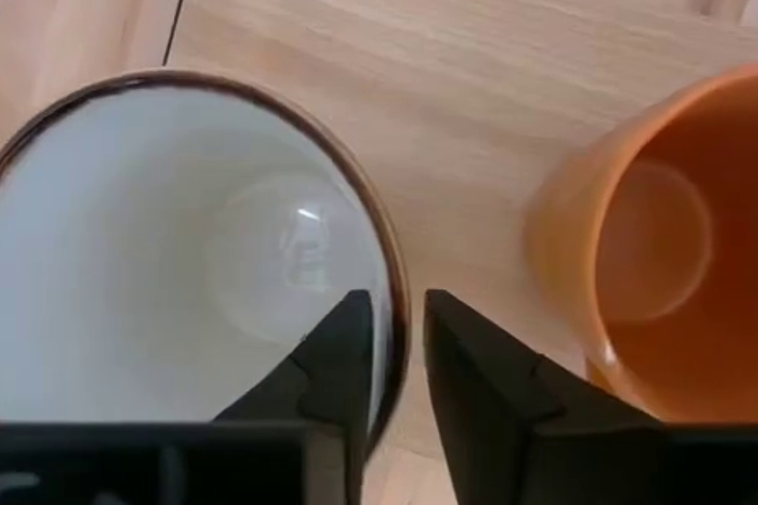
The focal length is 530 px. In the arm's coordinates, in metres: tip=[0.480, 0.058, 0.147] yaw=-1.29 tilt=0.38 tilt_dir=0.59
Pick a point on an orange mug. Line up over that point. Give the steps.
Orange mug: pixel (707, 222)
Going straight down, the gripper lands at: (412, 263)
Offset right in the image ≈ 0.113 m
Offset up in the image ≈ 0.017 m
Image right, in the arm's axes = (cos(yaw), sin(yaw)) = (cos(-1.29), sin(-1.29)) = (0.277, -0.961)
Image up, in the arm's axes = (-sin(yaw), cos(yaw)) = (0.961, 0.277)
Move = offset right · image right + offset up · image up = 0.113 · (0.277, -0.961) + 0.017 · (0.961, 0.277) = (0.048, -0.104) m
Goal = tip + move = (0.480, 0.058) + (0.048, -0.104) = (0.528, -0.046) m
Distance to move = √(0.048² + (-0.104)²) = 0.115 m
Lined up before the move (within 0.02 m)? 0.115 ≥ 0.02, so no
